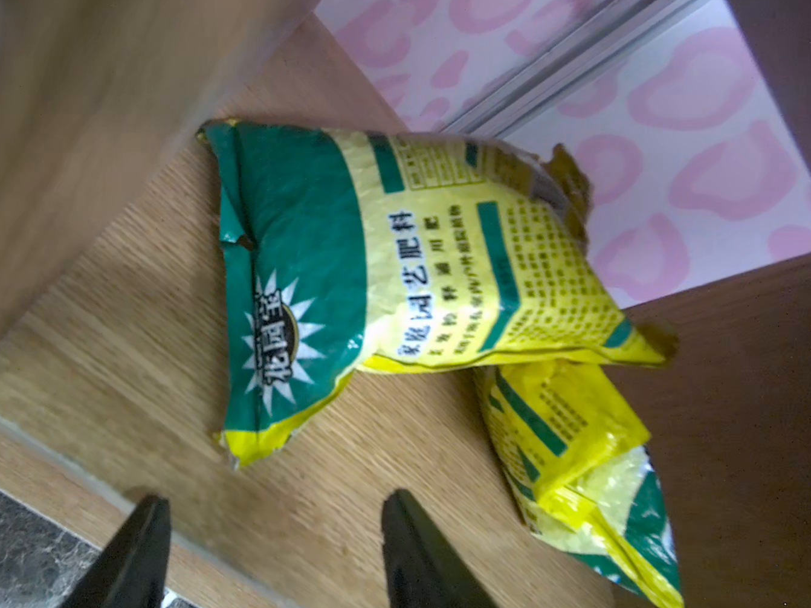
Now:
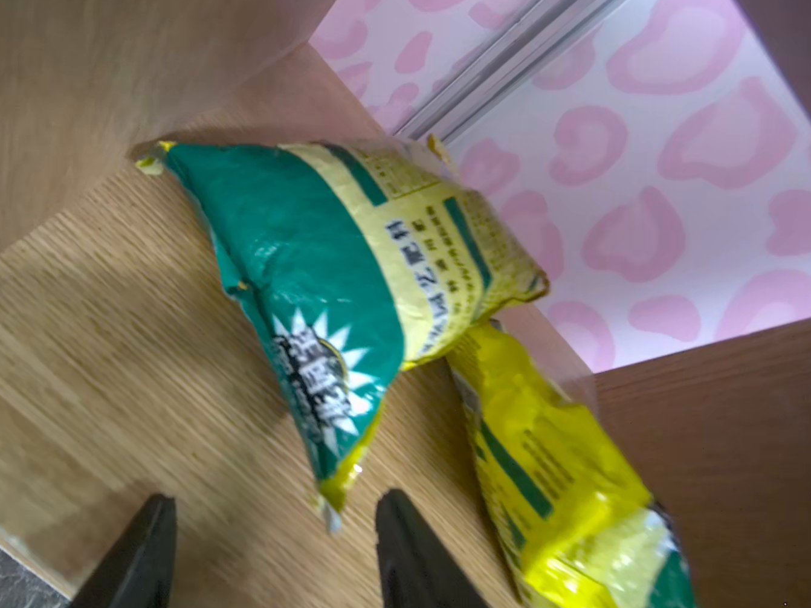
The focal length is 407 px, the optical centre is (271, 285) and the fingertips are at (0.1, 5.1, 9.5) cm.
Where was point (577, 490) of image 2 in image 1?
[590, 432]
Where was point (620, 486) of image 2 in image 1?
[627, 427]
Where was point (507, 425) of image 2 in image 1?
[525, 380]
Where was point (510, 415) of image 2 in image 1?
[529, 371]
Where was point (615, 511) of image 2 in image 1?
[620, 447]
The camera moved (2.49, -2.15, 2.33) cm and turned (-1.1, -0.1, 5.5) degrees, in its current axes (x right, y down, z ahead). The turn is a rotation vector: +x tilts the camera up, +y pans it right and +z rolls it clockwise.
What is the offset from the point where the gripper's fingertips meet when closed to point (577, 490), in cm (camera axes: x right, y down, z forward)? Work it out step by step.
Match in image 1: (590, 432)
Lens distortion: small
Without the rotation = (590, 432) rotated by (1.1, 0.1, -5.5) degrees = (601, 392)
Shift in y = 392 − 490 = -98 px
Pixels from centre = 392 − 285 = 107 px
Depth = (focal length × move down − pixels from centre × move ahead) ÷ shift = (407 × (-2.15) − 107 × 2.33) ÷ (-98) = (-875.05 − 249.31) ÷ (-98) = -1124.36 ÷ (-98) = 11.5 cm
Right of the camera ≈ 8.7 cm
Down from the camera ≈ 5.4 cm
Offset = (right, down, depth) − fingertips = (8.7, 5.4, 11.5) − (0.1, 5.1, 9.5) = (8.6, 0.3, 2.0) cm
Is that point where the fingertips would close? no
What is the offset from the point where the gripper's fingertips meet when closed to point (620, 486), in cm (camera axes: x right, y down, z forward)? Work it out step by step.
Match in image 1: (627, 427)
Lens distortion: small
Without the rotation = (627, 427) rotated by (1.1, 0.1, -5.5) degrees = (638, 384)
Shift in y = 384 − 486 = -102 px
Pixels from centre = 384 − 285 = 99 px
Depth = (focal length × move down − pixels from centre × move ahead) ÷ shift = (407 × (-2.15) − 99 × 2.33) ÷ (-102) = (-875.05 − 230.67) ÷ (-102) = -1105.72 ÷ (-102) = 10.8 cm
Right of the camera ≈ 9.3 cm
Down from the camera ≈ 5.0 cm
Offset = (right, down, depth) − fingertips = (9.3, 5.0, 10.8) − (0.1, 5.1, 9.5) = (9.2, -0.1, 1.3) cm
Is that point where the fingertips would close? no
